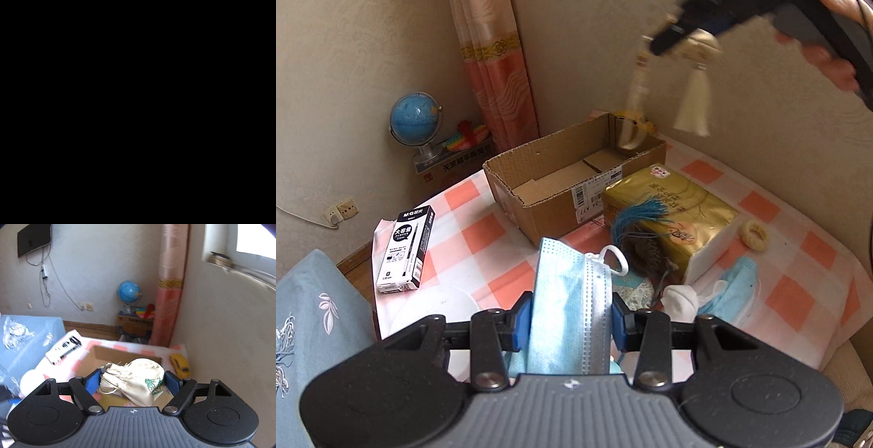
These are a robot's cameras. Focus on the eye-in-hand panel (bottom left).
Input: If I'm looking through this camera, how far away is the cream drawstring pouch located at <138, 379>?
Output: 116 mm.
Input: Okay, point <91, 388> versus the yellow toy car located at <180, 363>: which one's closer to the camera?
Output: Point <91, 388>.
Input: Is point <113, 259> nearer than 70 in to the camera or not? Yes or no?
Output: Yes.
